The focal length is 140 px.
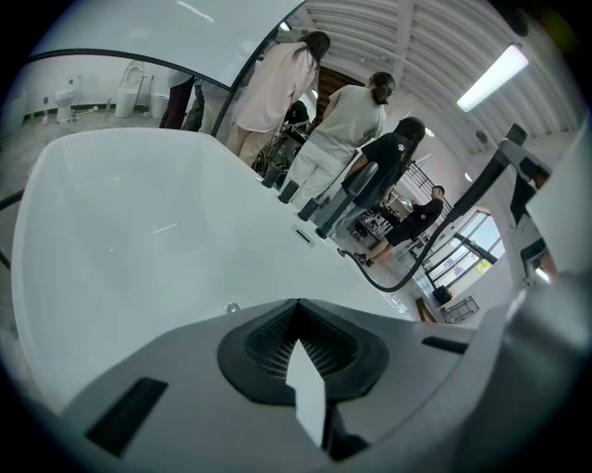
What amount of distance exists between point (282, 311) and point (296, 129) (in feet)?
7.077

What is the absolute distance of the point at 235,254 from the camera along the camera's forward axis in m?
0.584

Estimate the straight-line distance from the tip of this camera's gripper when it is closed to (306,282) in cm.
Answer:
44.3

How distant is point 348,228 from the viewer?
2.701 metres

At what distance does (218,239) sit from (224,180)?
264mm

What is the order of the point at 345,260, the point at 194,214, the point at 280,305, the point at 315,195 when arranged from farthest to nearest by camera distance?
the point at 315,195 > the point at 194,214 > the point at 345,260 > the point at 280,305

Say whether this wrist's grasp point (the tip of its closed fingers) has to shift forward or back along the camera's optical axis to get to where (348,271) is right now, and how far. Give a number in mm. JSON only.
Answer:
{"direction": "forward", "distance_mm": 371}

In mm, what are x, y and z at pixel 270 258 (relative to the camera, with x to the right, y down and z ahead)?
(-100, 100, 548)

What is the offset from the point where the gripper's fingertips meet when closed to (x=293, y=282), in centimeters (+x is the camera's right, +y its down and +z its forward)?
(-1.6, 14.4, 43.3)

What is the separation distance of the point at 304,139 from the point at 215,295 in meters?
1.910

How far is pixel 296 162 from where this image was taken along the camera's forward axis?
3.195ft

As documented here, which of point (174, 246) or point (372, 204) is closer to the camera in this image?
point (174, 246)

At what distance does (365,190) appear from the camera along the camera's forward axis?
97.6 cm

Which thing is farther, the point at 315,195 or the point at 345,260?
the point at 315,195

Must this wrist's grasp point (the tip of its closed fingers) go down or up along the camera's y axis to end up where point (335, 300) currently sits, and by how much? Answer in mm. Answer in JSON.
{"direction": "down", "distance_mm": 216}

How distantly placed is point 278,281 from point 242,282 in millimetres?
177

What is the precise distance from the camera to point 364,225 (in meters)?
2.446

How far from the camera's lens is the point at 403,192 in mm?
4477

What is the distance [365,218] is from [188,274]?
9.100 feet

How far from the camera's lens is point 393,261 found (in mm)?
2580

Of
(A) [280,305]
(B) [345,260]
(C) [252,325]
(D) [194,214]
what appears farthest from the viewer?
(D) [194,214]

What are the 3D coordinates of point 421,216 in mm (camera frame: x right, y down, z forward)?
(1613, -212, 1432)

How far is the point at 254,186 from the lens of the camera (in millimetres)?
503

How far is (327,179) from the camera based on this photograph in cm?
94.4

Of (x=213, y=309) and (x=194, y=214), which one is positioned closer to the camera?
(x=213, y=309)

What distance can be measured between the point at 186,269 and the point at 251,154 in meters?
0.861

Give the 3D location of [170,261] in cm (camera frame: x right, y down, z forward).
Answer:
(-53.5, 12.4, 47.5)
